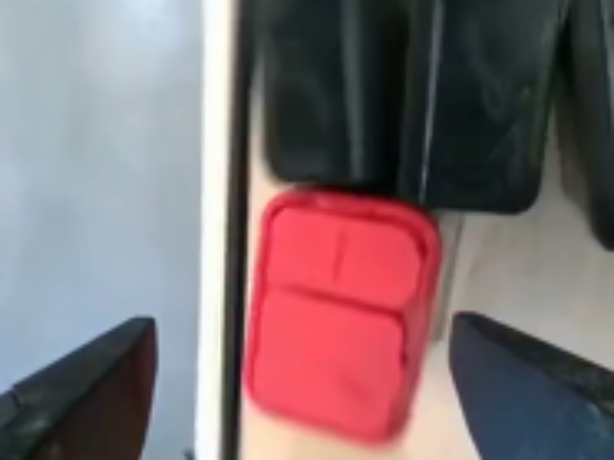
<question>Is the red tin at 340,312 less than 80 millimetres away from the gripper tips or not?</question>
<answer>Yes</answer>
